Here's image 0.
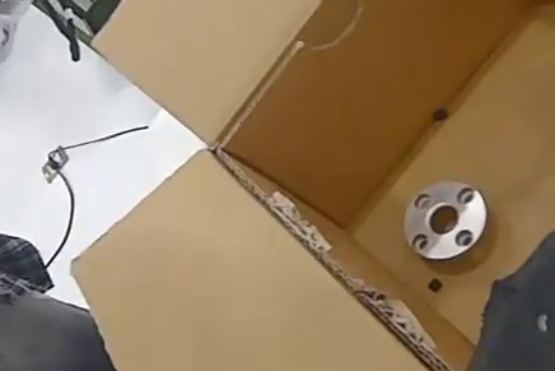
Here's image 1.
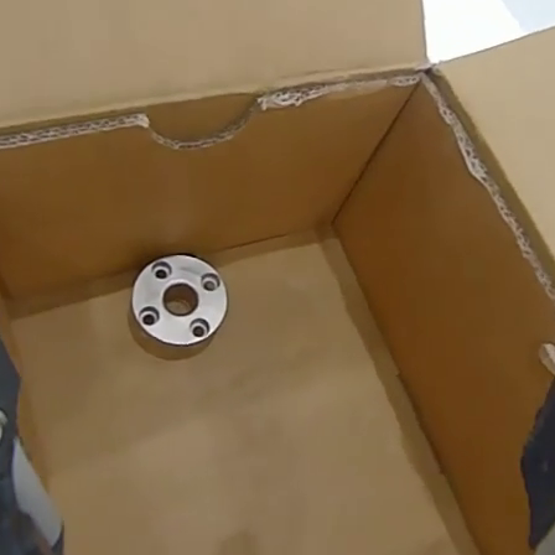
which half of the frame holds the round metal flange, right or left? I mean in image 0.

Right.

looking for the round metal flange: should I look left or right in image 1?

Left.

